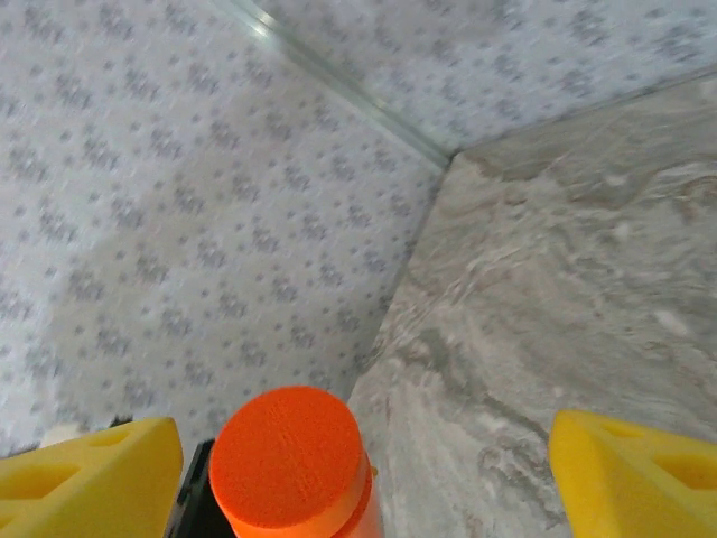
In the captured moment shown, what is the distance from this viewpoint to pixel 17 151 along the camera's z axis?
56.8cm

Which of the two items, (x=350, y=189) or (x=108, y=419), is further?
(x=350, y=189)

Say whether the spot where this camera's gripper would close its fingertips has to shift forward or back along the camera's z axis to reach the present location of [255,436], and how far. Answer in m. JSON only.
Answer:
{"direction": "forward", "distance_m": 0.055}

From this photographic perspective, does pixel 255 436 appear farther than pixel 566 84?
No

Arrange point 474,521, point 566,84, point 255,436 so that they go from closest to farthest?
point 255,436
point 474,521
point 566,84

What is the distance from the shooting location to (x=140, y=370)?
641 millimetres

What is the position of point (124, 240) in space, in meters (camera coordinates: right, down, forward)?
(-0.338, -0.042, 0.626)

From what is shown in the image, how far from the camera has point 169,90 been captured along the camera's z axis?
64.3 cm

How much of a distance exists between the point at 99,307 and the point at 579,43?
699mm

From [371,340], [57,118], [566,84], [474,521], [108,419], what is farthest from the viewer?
[371,340]

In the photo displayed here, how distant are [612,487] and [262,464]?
0.344 feet

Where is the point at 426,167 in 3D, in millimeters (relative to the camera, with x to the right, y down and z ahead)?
(127, -196, 842)

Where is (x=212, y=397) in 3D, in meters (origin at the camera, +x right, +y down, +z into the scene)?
(-0.233, 0.201, 0.687)

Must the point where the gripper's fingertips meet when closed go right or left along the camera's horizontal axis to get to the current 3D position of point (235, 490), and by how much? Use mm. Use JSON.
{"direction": "left", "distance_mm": 40}

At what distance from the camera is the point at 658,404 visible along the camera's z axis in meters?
0.337

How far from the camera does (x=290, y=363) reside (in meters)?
0.741

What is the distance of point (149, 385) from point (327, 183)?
16.75 inches

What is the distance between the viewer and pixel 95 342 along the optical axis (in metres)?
0.614

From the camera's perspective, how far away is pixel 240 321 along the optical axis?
70.1 centimetres

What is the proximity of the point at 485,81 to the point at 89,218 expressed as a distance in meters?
0.587

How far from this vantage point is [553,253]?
0.495 metres

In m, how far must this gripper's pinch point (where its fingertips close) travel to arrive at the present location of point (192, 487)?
0.175

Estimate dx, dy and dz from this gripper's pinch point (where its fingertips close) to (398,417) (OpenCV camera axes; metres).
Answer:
(0.051, 0.165, 0.498)

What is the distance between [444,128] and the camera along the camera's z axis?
0.767m

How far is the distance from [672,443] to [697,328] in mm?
339

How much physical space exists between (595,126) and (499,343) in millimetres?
292

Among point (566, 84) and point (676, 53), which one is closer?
point (676, 53)
